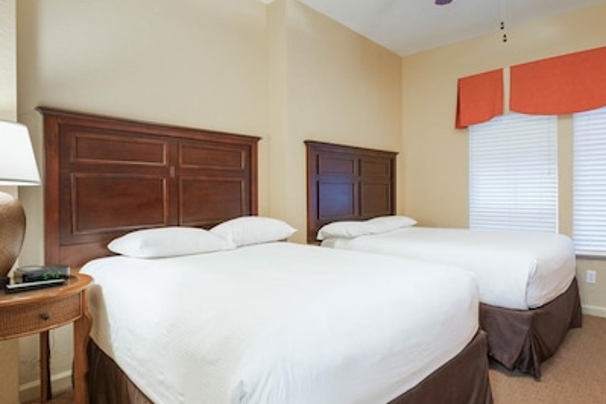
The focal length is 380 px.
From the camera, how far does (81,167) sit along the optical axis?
8.17ft

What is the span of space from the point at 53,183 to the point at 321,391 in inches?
80.8

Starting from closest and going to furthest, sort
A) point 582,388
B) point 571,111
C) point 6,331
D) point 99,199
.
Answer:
point 6,331, point 582,388, point 99,199, point 571,111

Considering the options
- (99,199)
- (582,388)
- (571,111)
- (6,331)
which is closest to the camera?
(6,331)

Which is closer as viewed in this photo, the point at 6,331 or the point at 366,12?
the point at 6,331

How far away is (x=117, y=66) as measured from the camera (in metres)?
2.69

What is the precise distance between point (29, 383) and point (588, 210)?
4333 millimetres

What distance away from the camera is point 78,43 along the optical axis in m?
2.55

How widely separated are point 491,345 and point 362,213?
6.64 feet

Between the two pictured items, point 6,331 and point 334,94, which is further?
point 334,94

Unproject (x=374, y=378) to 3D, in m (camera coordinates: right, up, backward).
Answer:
(0.25, -0.59, -1.23)

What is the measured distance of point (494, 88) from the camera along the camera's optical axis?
3.67 m

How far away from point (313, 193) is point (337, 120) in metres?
0.83

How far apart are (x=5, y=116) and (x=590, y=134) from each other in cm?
424

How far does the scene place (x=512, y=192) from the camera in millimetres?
3642

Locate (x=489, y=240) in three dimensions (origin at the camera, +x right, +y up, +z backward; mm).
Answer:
(1488, -304, -2768)

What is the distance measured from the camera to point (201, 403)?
1.14 m

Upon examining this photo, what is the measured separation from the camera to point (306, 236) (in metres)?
3.53

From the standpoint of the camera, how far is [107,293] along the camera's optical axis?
75.0 inches

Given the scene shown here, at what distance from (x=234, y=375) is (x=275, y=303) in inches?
12.3

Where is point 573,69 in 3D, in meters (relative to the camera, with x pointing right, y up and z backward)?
(2.50, 1.23, -3.13)

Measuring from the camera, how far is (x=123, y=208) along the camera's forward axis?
104 inches

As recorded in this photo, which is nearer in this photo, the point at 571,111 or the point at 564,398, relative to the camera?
the point at 564,398
